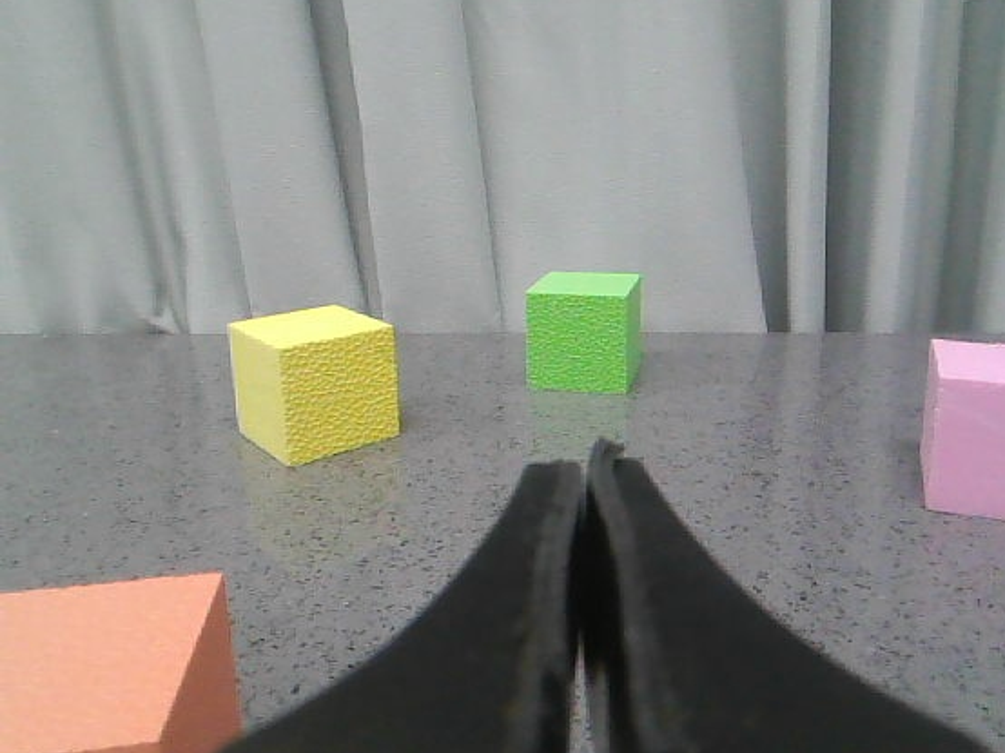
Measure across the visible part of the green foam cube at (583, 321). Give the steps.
Real size ≈ 7.4 cm
Edge pixels: (583, 273), (583, 391)
Size in the image = 391 − 273 = 118 px
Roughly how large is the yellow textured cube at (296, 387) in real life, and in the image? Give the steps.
Real size ≈ 8.4 cm
Edge pixels: (236, 398), (395, 371)
Size in the image = √((395 − 236)² + (398 − 371)²) = 161 px
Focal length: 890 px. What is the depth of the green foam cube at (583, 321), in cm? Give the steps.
Depth = focal length × real size / size in the image = 890 × 7.4 / 118 = 55.8 cm
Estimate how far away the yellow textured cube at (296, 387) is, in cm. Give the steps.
Depth = focal length × real size / size in the image = 890 × 8.4 / 161 = 46.4 cm
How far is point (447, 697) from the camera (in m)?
0.064
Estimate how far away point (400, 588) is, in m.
0.323
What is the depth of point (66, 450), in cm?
45.2
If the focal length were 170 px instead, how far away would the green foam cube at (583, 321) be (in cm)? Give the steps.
Depth = focal length × real size / size in the image = 170 × 7.4 / 118 = 10.7 cm
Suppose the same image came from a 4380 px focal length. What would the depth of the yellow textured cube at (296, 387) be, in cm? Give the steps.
Depth = focal length × real size / size in the image = 4380 × 8.4 / 161 = 228.5 cm
